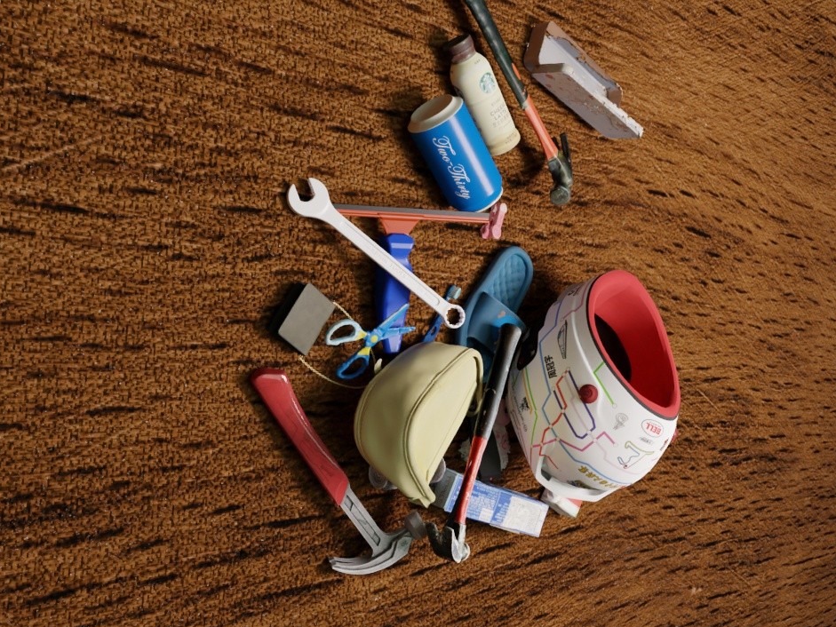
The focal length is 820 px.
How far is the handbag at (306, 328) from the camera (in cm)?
100.3
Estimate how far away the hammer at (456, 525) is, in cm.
108.5
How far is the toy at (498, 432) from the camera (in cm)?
120.9
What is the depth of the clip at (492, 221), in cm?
117.3
